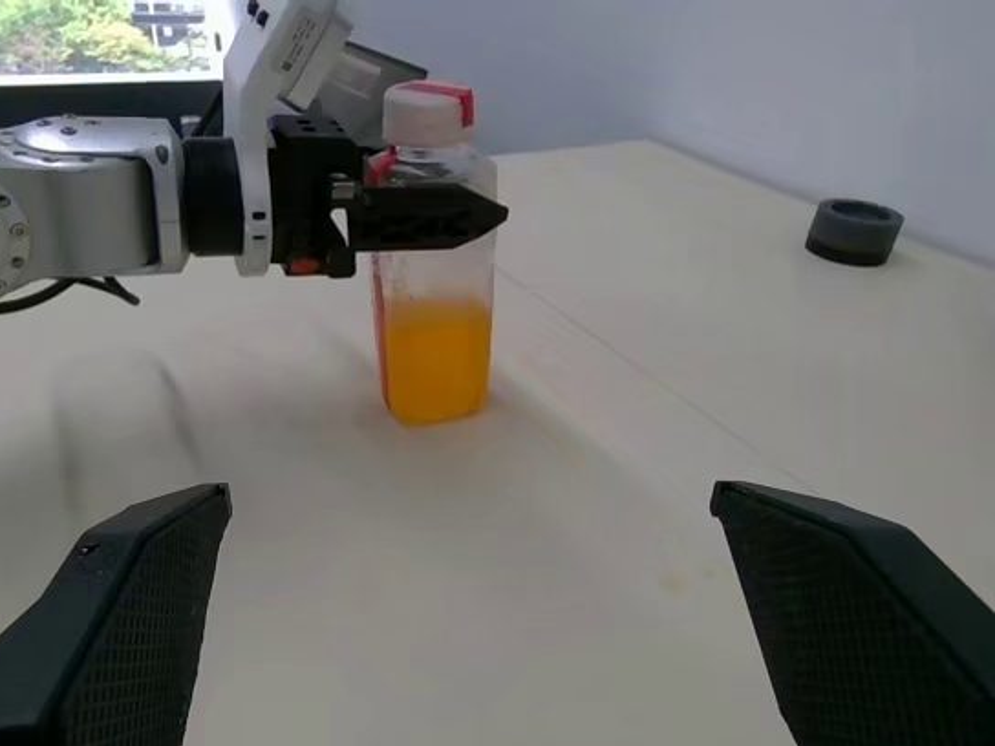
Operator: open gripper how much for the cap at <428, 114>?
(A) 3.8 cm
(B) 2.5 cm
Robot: A
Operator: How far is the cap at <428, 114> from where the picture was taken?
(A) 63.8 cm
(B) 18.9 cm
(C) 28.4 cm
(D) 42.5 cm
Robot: C
